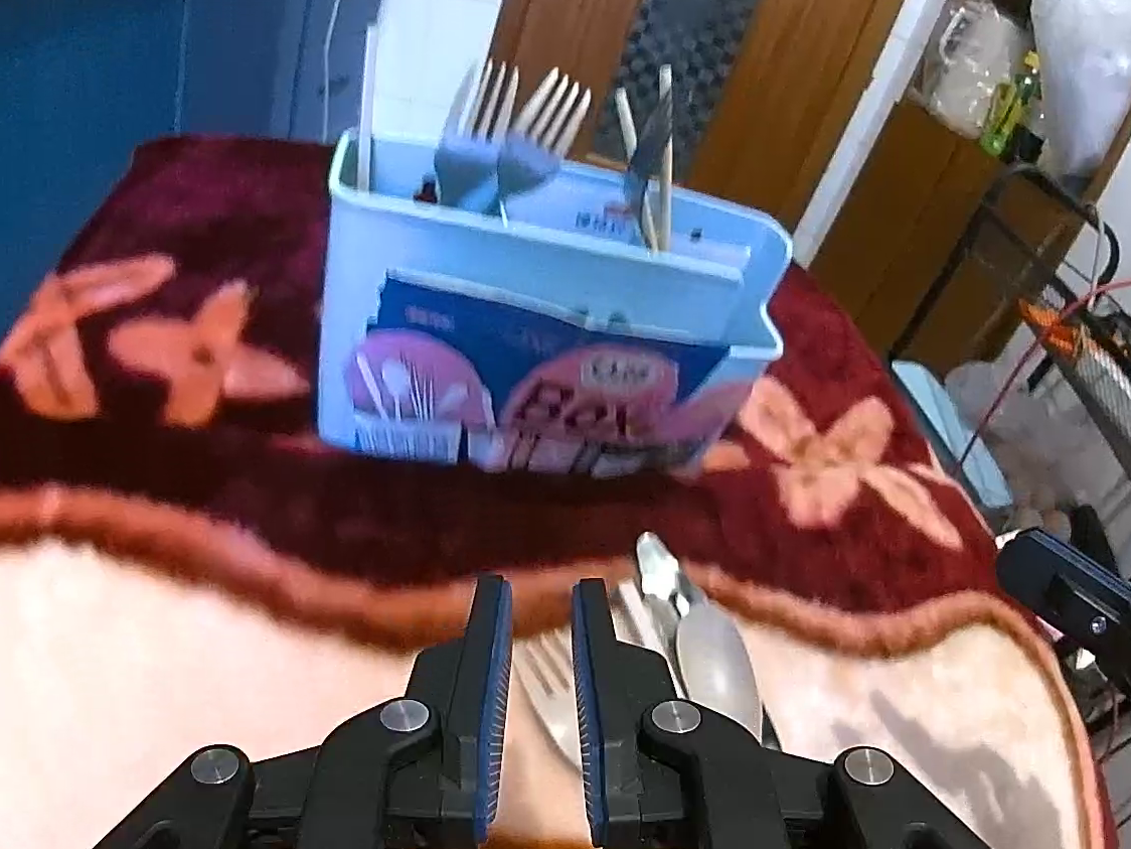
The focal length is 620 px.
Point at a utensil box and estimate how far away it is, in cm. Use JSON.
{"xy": [535, 341], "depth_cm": 19.9}
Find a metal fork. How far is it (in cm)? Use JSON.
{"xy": [479, 114], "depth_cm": 21.8}
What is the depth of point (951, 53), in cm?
89.1
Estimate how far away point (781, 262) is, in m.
0.26
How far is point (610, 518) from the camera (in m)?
0.26
